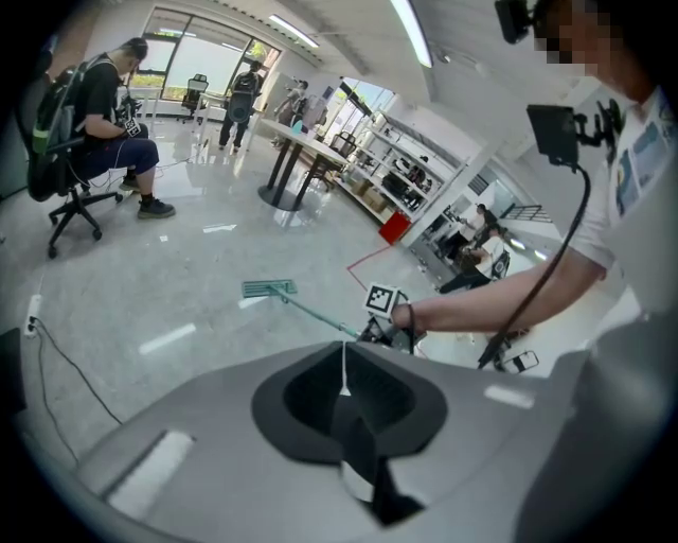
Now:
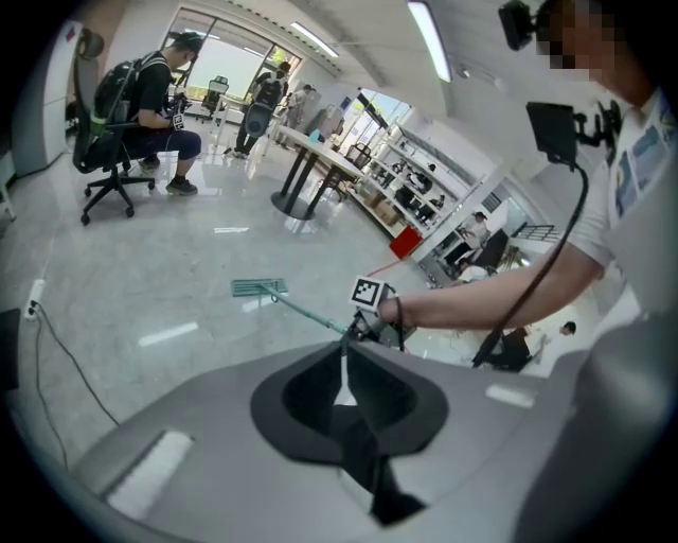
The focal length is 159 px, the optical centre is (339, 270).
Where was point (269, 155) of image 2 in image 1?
[253, 149]
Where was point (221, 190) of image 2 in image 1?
[207, 189]
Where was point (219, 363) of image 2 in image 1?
[221, 355]
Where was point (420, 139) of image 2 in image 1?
[404, 125]
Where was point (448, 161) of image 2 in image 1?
[433, 146]
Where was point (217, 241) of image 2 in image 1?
[208, 238]
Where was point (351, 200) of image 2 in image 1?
[338, 190]
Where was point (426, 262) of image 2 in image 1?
[416, 246]
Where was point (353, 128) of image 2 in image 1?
[337, 118]
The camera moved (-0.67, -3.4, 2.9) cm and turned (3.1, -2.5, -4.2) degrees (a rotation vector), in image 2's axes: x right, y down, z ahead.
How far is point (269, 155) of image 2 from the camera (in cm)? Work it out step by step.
Match in image 1: (253, 149)
Lens distortion: too large to triangulate
Depth by eye ~ 240.8 cm
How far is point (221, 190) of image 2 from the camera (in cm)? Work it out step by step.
Match in image 1: (207, 189)
Lens distortion: too large to triangulate
Depth by eye ~ 120.0 cm
